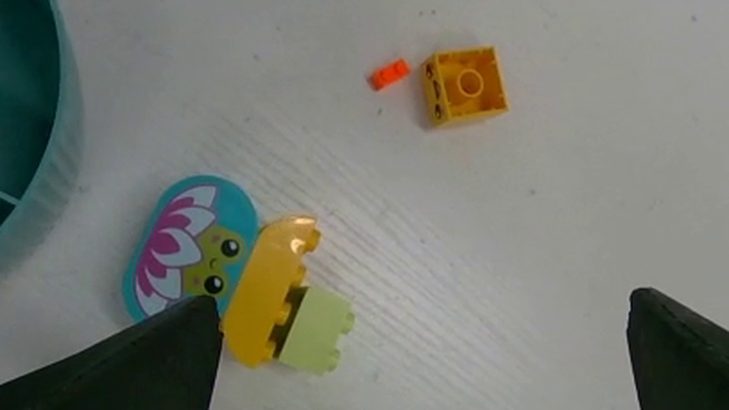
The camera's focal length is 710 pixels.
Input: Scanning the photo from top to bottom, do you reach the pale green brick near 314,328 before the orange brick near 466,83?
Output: no
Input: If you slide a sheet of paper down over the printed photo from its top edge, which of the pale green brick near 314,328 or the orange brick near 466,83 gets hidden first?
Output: the orange brick
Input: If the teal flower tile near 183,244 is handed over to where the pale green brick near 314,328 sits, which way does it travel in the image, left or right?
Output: right
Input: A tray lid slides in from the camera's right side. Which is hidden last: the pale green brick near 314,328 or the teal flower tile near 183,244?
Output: the teal flower tile
